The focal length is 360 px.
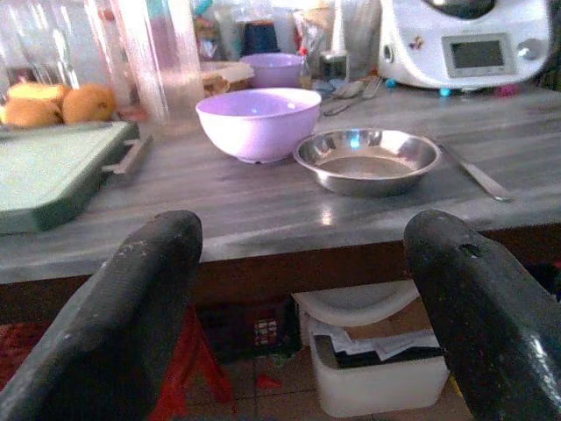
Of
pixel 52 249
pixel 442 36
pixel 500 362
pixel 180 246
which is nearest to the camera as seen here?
pixel 500 362

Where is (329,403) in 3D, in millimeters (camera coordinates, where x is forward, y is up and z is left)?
(802, -430, -103)

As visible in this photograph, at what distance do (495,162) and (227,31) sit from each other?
0.646 metres

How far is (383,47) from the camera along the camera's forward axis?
2.350 ft

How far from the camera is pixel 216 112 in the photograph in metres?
0.421

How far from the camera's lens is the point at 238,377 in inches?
35.85

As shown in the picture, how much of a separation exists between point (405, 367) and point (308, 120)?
2.030 feet

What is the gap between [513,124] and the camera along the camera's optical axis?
48.7 cm

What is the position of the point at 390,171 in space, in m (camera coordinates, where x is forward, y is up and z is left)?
(0.358, 0.041, -0.107)

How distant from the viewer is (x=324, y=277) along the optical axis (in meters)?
0.298

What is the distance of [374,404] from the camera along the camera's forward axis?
818 mm

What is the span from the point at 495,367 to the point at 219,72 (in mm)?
596

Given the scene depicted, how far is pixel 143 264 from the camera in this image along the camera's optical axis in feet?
0.222

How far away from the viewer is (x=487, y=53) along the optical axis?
2.073 ft

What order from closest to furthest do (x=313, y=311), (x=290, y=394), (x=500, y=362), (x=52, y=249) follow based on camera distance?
(x=500, y=362) < (x=52, y=249) < (x=313, y=311) < (x=290, y=394)

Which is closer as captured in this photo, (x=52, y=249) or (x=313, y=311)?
(x=52, y=249)

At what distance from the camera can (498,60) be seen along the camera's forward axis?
0.629 m

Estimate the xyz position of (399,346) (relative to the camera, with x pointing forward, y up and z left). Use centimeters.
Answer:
(73.5, -27.8, -23.9)

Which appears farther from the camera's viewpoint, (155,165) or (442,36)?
(442,36)

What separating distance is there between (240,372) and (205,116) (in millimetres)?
758

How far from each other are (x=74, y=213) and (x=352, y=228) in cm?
24.8

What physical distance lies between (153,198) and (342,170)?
190mm

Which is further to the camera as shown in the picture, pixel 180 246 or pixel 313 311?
pixel 313 311
